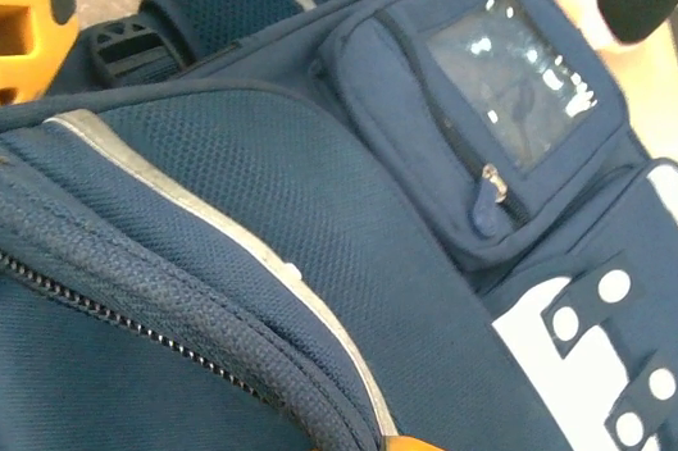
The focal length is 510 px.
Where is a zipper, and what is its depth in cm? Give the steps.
Location: (483, 172)
Endpoints: (378, 12), (490, 199)
Size in pixels = √((490 - 378)² + (199 - 12)²) = 218 px
Real size ≈ 8.8 cm
Distance from the camera = focal length × real size / size in pixels = 510 × 8.8 / 218 = 20.6 cm
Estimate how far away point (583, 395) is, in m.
0.214
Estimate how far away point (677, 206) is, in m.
0.280
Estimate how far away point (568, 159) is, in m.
0.252
